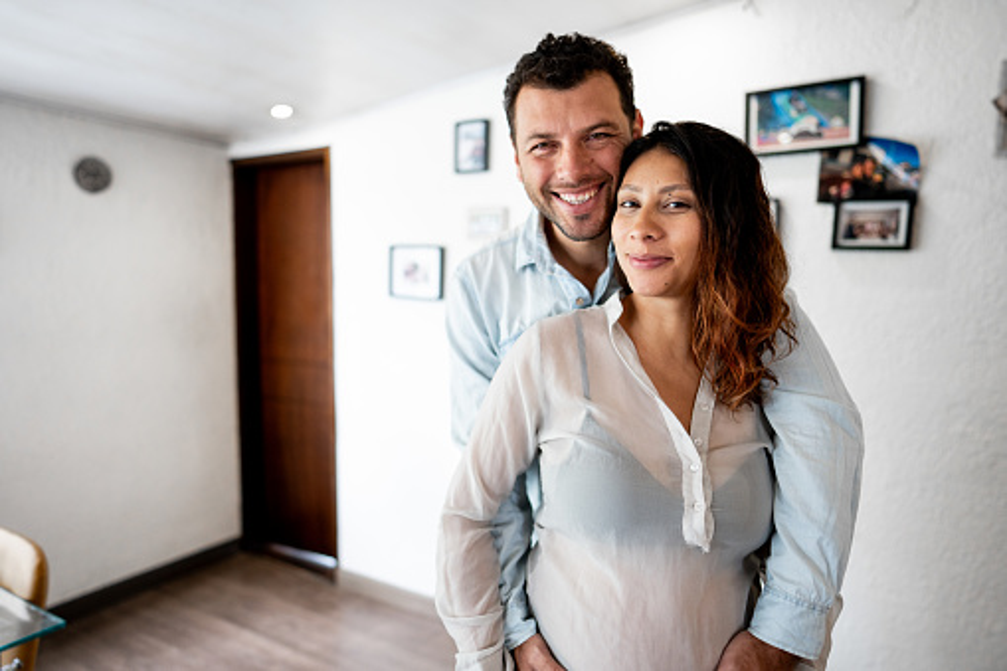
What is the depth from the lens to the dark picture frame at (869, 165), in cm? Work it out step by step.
Edges: (818, 173), (921, 162)
Actual size across the line of sight ≈ 30.5 cm
Size in pixels = √((921 - 818)² + (173 - 162)²) = 104 px
Focal length ≈ 630 px
Depth = focal length × actual size / size in pixels = 630 × 30.5 / 104 = 184.8 cm
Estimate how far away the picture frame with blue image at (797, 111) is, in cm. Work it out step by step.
Edges: (744, 124), (863, 110)
Actual size across the line of sight ≈ 36.7 cm
Size in pixels = √((863 - 744)² + (124 - 110)²) = 120 px
Depth = focal length × actual size / size in pixels = 630 × 36.7 / 120 = 192.7 cm
